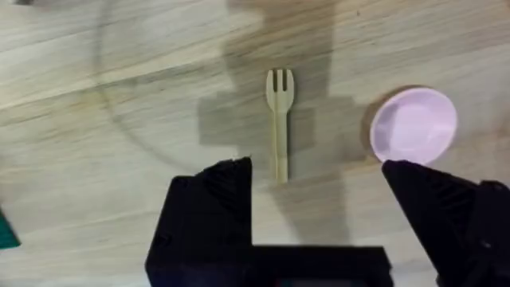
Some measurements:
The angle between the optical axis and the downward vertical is 21°.
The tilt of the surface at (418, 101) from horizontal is 23°.
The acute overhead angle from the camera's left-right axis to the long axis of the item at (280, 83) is 89°.
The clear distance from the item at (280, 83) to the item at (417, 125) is 7.4 cm.
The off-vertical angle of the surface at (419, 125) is 89°.
